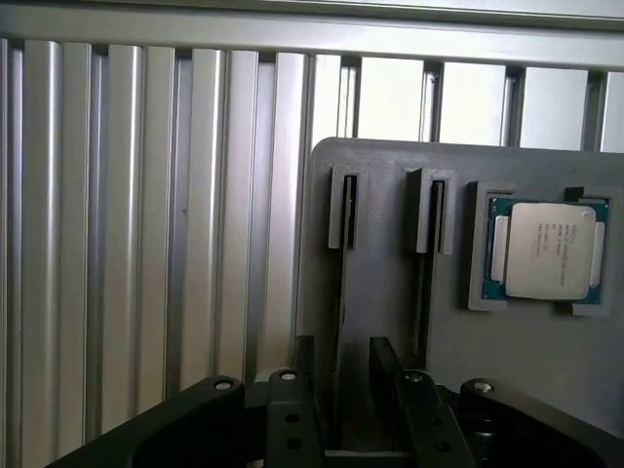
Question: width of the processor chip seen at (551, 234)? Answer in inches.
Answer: 1.5in

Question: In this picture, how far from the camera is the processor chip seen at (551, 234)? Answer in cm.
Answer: 16.7cm

